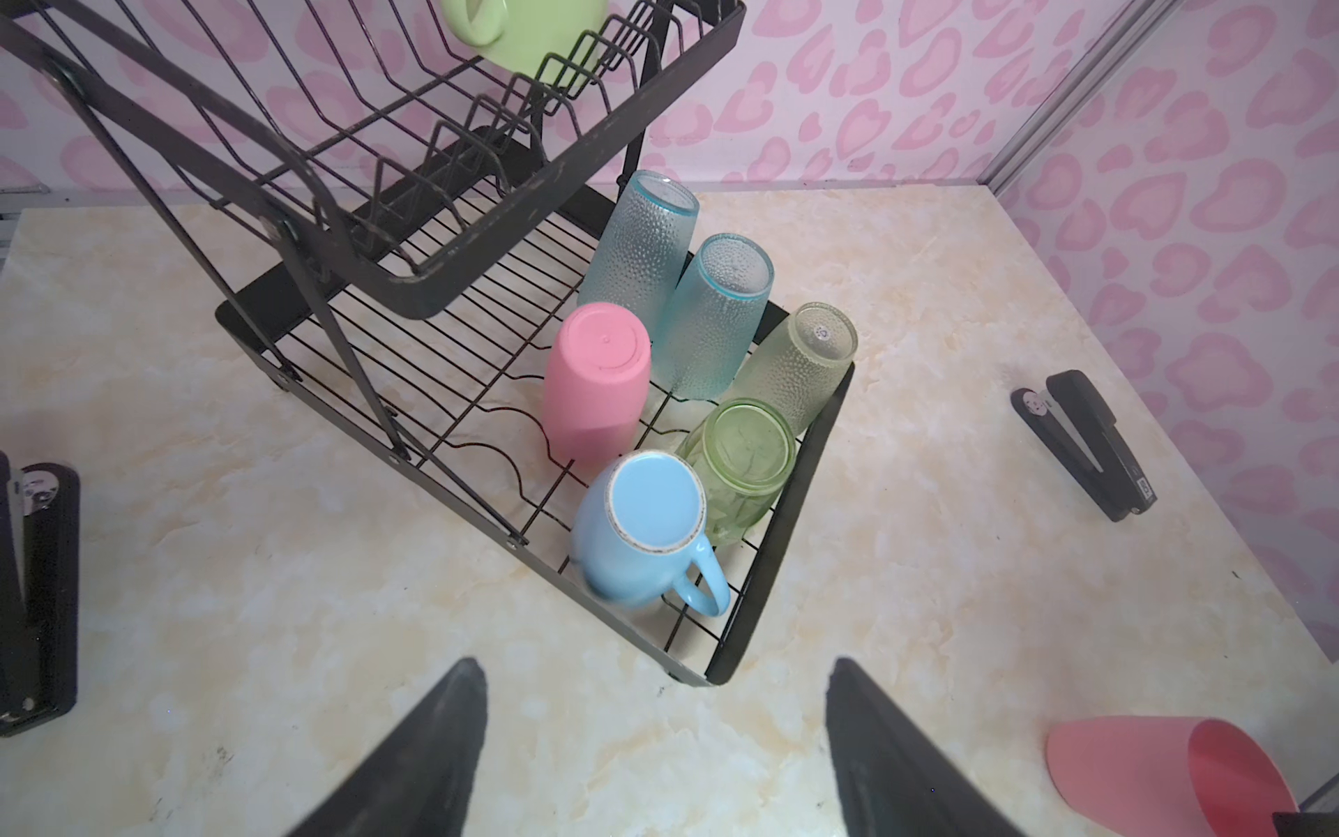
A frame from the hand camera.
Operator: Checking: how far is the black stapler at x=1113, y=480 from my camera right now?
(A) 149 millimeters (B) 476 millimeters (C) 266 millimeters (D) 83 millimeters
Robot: B
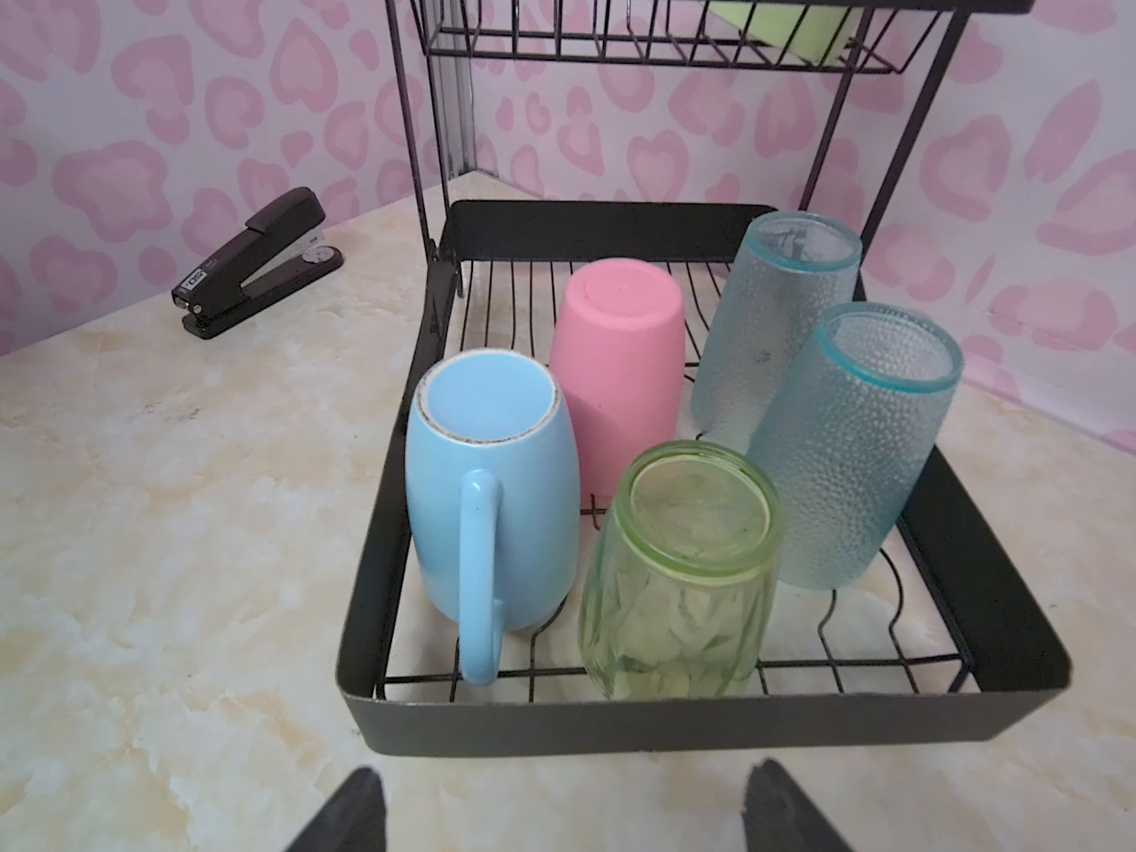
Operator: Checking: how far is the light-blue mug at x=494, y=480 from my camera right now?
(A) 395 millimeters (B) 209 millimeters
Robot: B
